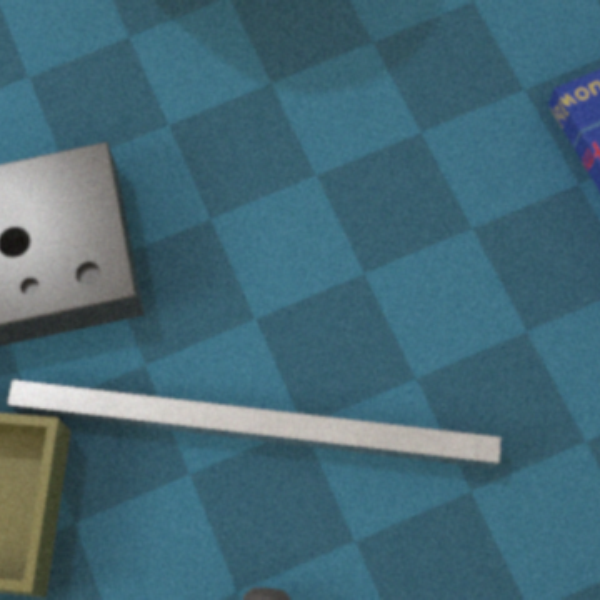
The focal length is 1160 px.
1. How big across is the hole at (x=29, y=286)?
0.007 meters
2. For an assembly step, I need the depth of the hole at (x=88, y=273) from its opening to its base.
0.004 meters
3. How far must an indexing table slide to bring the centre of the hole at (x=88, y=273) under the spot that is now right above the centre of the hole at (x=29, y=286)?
0.023 meters
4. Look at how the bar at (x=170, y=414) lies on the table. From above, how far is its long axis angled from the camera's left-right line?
7 degrees
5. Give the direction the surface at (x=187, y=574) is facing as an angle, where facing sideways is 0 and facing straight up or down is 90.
90 degrees
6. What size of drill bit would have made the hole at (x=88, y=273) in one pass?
0.010 meters
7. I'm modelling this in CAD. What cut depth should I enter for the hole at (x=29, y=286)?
0.004 meters
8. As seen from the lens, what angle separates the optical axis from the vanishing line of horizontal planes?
71 degrees
